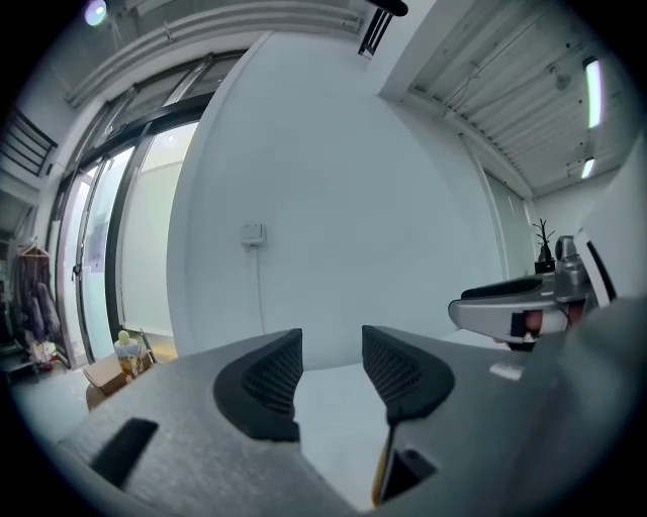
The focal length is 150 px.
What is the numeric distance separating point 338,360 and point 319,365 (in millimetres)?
73

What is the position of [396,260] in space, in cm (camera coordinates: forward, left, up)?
(64.7, -31.6, -2.1)

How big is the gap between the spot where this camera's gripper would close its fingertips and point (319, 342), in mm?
507

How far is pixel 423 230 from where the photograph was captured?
704mm

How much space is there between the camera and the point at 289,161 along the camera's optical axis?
1.963 ft

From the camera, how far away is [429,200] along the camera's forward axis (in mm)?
743

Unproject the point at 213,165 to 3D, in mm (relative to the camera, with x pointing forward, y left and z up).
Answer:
(525, 500, 402)

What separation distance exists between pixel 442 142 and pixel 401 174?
738 millimetres

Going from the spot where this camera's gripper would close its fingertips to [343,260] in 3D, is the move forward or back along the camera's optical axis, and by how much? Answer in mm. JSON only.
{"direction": "forward", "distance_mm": 486}

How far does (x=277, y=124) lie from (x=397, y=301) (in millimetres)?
1031

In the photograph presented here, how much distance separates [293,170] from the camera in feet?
1.960

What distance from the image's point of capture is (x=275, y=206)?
56.6 cm

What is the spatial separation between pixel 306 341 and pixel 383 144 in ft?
3.463

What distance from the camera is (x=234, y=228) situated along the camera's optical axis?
1.720 feet

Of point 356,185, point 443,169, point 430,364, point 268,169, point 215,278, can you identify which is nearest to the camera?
point 430,364

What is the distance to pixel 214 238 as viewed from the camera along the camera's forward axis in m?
0.504

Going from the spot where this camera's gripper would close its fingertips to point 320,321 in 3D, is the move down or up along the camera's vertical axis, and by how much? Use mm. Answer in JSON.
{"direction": "down", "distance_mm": 197}

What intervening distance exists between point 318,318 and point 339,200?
1.594 feet

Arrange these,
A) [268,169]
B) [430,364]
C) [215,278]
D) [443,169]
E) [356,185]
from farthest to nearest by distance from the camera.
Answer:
1. [443,169]
2. [356,185]
3. [268,169]
4. [215,278]
5. [430,364]

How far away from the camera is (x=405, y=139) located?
77.7cm

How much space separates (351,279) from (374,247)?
170 millimetres

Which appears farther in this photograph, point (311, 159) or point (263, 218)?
point (311, 159)

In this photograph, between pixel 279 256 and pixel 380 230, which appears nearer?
pixel 279 256

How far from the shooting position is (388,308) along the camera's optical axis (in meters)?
0.607

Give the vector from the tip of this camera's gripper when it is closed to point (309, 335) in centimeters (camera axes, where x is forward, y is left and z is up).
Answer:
(42.0, 7.0, -25.0)

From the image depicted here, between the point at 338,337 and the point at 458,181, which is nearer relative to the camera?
the point at 338,337

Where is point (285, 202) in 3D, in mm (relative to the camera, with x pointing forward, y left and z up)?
(576, 162, 211)
